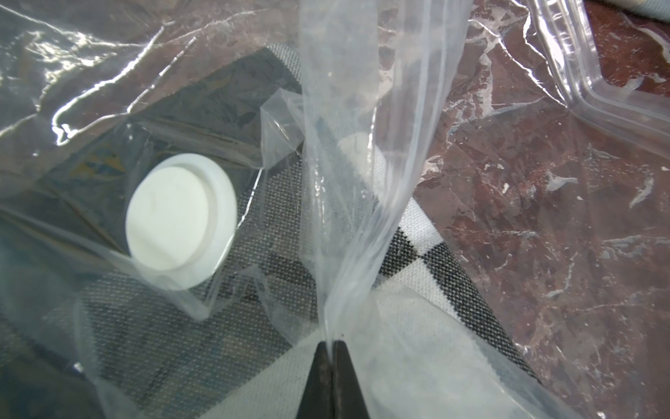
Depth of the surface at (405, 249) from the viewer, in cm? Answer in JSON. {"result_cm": 15.8}
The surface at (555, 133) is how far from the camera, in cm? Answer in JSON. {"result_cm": 18.9}
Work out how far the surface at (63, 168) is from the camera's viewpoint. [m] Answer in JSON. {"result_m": 0.156}
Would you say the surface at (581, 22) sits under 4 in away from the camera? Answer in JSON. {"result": false}
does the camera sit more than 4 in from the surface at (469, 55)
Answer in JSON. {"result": true}
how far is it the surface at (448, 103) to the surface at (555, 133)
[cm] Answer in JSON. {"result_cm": 8.1}
